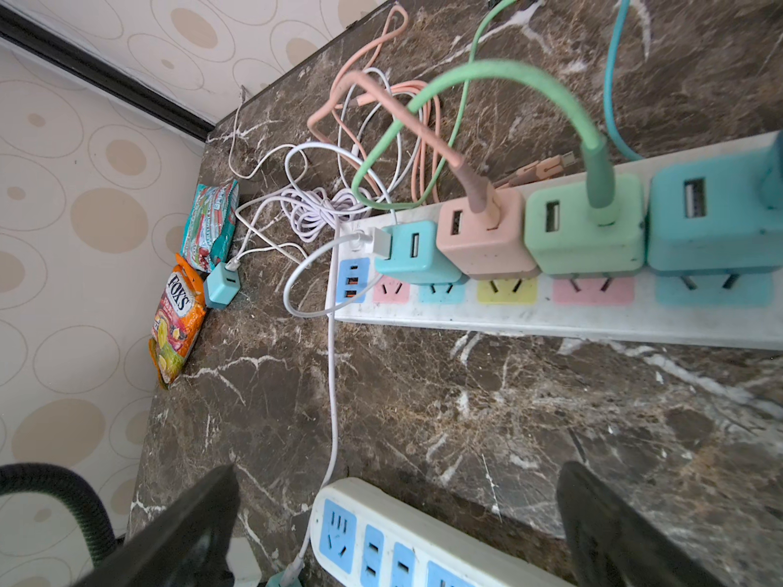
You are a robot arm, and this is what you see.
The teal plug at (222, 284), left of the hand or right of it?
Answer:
left
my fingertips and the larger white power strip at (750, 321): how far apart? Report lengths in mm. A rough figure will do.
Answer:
142
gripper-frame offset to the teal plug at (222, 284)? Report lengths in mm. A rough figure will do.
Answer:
left: 219, down: 93, forward: 321
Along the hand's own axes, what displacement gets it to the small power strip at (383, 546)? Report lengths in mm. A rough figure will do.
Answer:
left: 8, down: 136, forward: 55
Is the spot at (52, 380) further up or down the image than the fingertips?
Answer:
Up.
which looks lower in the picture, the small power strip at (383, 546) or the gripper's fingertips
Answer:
The small power strip at (383, 546).
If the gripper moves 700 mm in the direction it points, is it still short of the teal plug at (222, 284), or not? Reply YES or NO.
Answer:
NO.
